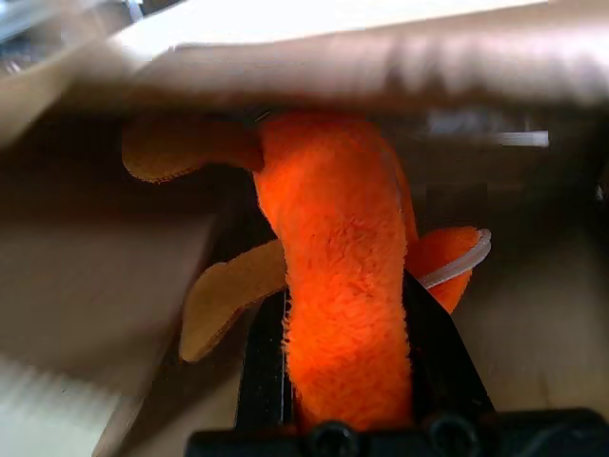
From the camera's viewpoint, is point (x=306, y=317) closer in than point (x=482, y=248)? Yes
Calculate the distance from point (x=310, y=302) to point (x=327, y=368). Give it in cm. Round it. 1 centimetre
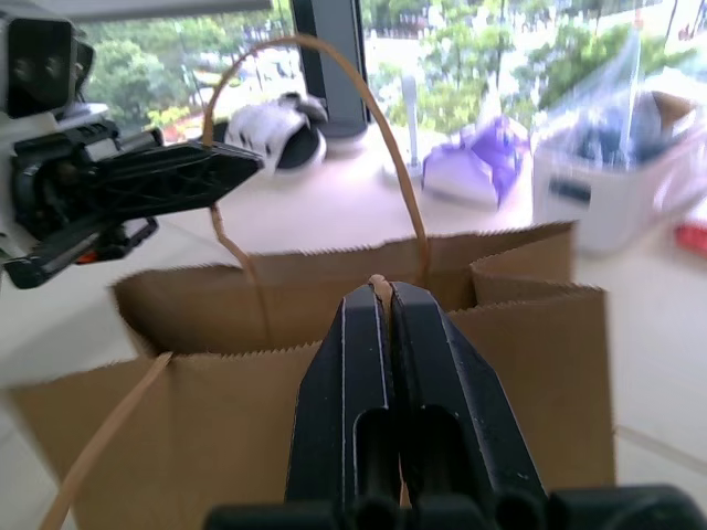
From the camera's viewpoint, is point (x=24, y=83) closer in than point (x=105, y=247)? Yes
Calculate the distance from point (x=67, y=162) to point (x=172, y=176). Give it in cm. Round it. 5 centimetres
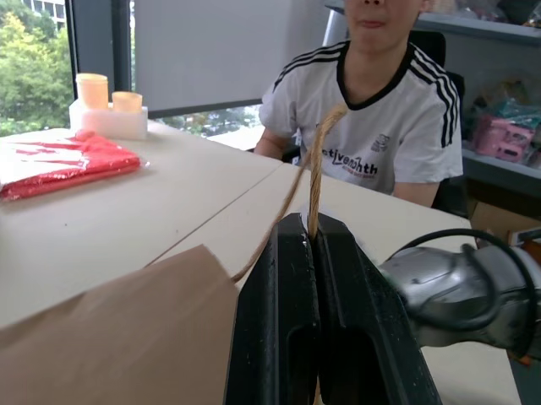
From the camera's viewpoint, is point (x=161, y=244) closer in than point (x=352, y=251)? No
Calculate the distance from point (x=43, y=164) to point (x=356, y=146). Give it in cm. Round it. 63 centimetres
